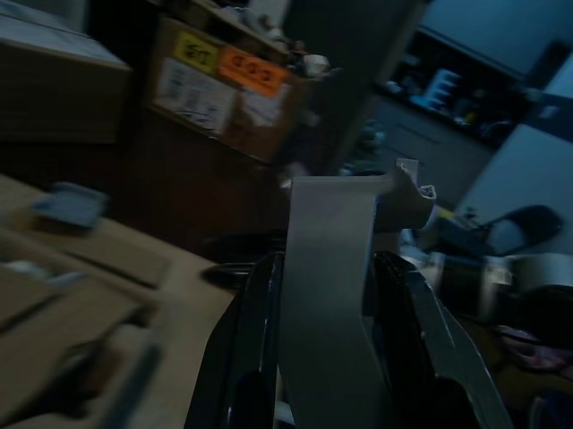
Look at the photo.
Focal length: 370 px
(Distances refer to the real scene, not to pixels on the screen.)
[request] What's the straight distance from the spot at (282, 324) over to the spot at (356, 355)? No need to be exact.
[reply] 2 centimeters
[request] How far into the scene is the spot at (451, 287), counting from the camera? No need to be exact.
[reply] 33 centimeters
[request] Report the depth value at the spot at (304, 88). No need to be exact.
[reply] 78 centimeters
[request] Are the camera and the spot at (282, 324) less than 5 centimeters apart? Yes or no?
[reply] No
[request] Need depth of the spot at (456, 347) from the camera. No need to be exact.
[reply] 7 centimeters
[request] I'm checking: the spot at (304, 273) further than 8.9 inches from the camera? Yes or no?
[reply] No
